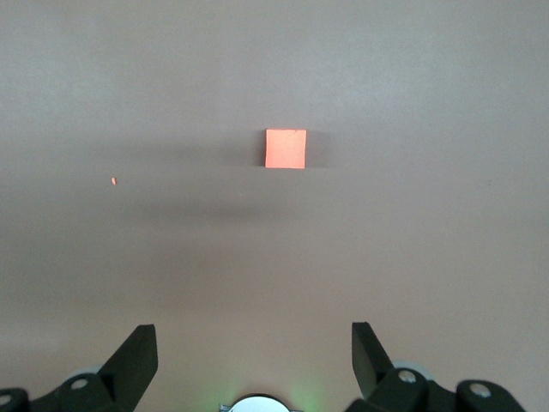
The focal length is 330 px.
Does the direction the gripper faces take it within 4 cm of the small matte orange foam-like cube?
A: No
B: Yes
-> A
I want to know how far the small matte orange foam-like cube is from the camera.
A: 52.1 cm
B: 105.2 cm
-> A
